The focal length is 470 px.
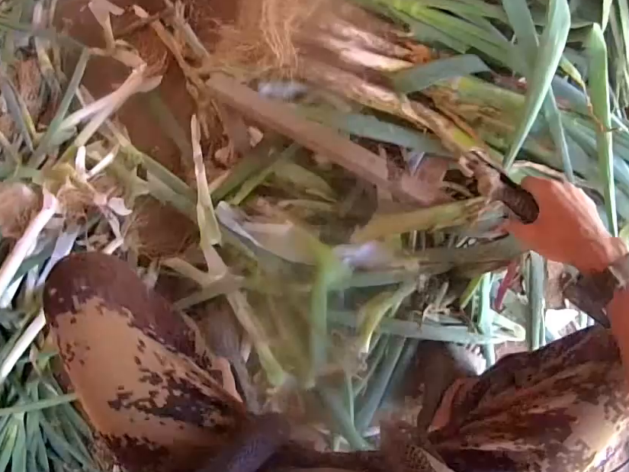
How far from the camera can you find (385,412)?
833 millimetres

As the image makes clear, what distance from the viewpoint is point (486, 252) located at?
25.71 inches

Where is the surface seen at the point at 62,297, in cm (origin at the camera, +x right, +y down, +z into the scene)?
(-24.2, 6.5, 40.4)

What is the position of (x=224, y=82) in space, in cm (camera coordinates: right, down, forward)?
(-14.0, -23.7, 69.1)

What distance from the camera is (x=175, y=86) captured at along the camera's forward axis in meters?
1.012

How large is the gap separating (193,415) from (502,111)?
53.0 centimetres

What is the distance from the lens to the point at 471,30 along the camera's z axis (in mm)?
591

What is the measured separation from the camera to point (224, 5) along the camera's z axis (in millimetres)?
1071

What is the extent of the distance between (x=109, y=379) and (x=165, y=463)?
0.370 feet

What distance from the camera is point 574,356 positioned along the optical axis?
0.447 metres

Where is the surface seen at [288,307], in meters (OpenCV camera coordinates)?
(-0.049, 0.136, 0.887)

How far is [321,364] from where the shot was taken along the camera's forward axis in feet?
2.799

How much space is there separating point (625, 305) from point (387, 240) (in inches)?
22.68

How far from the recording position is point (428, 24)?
0.612 m

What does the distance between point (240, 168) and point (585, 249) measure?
27.62 inches

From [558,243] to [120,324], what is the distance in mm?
439

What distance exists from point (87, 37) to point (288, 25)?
719 mm

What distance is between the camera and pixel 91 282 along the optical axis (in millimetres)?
416
